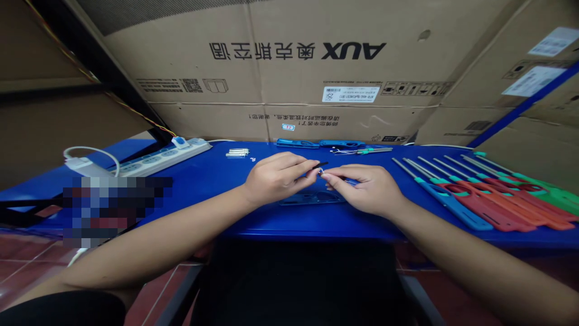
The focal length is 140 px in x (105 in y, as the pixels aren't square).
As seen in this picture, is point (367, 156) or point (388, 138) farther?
point (388, 138)

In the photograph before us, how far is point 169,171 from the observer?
395mm

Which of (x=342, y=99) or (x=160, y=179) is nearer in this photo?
(x=160, y=179)

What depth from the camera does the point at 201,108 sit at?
44.7cm

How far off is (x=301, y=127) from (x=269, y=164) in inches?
13.43

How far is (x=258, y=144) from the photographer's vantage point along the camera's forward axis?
0.548m

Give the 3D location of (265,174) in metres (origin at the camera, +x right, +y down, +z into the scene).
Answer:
(-0.037, 0.020, 0.186)

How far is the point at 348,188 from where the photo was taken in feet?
0.689

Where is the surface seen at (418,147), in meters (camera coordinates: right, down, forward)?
(0.454, -0.074, 0.530)

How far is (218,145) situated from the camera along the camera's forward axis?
50.7 centimetres

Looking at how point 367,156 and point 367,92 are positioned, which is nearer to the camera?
point 367,92

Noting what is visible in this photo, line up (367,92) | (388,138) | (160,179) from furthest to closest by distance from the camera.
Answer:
1. (388,138)
2. (367,92)
3. (160,179)

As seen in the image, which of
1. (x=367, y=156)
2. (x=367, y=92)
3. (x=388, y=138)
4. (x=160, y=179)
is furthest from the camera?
(x=388, y=138)

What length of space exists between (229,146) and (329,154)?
34.8 centimetres

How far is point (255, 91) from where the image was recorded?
0.398 m

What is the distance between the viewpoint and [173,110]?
45.6cm

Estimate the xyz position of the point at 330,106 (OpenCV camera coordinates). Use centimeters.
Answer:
(10.5, -21.8, 42.1)

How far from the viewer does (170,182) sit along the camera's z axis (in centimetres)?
36.0

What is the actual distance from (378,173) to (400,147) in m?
0.444

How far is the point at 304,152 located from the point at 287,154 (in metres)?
0.271

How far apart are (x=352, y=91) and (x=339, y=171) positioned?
1.081ft

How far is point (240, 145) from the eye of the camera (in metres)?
0.525

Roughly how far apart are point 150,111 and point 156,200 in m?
0.381
